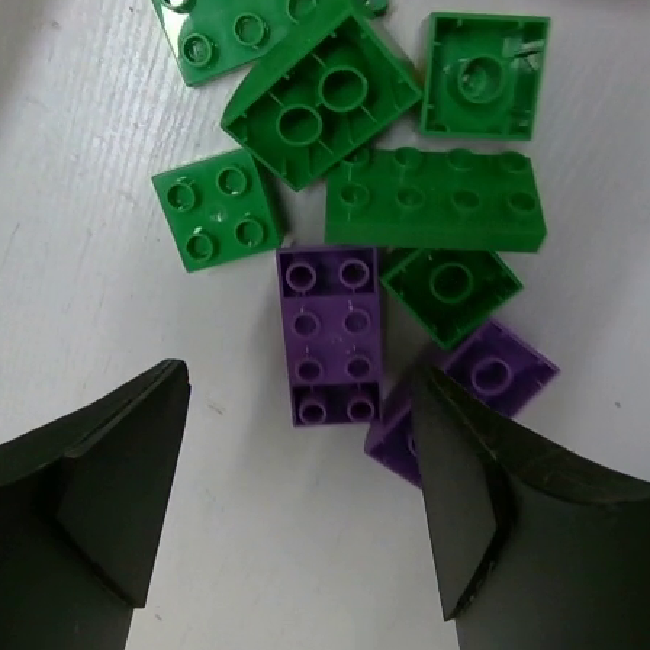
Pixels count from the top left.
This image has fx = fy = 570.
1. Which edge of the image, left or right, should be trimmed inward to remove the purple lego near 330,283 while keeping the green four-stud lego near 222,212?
right
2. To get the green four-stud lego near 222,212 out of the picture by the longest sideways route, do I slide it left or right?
right
